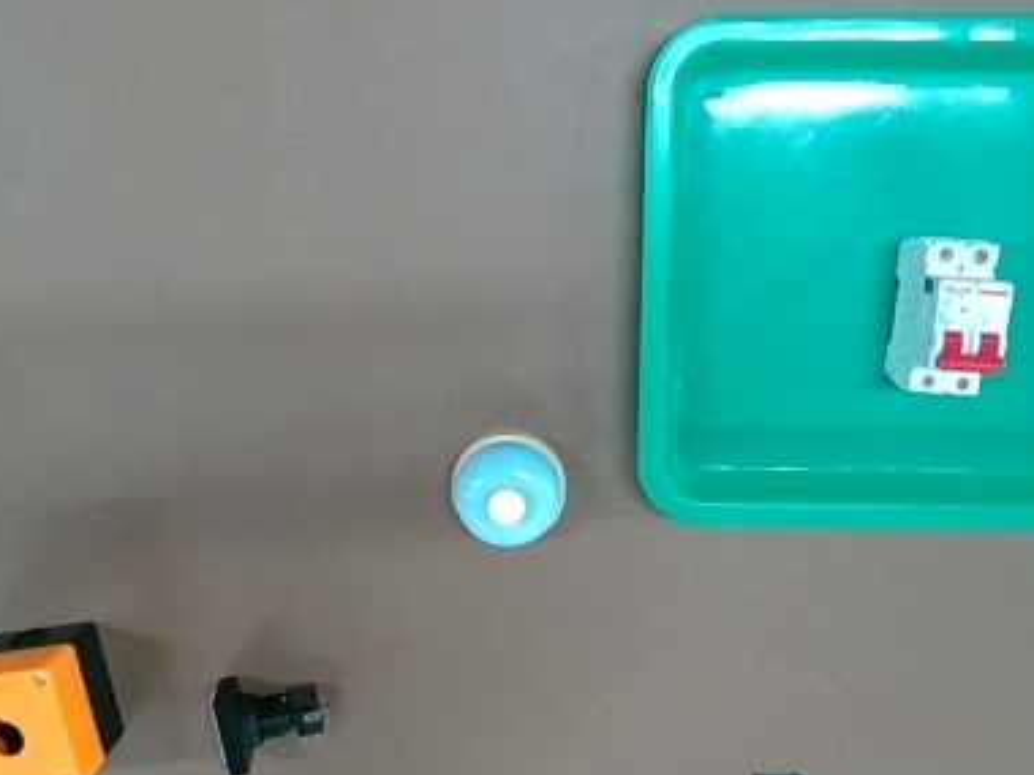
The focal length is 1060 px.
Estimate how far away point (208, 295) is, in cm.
59.1
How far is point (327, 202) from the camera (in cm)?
57.5
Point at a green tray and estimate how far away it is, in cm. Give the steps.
Pixel: (776, 303)
Edge pixels: (980, 527), (985, 13)
Apparent span = √((985 - 980)² + (527 - 13)²) = 514 px
Real span ≈ 26.6 cm
Distance from the camera = focal length · real span / apparent span = 1060 · 26.6 / 514 = 54.9 cm
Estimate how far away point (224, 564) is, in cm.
62.8
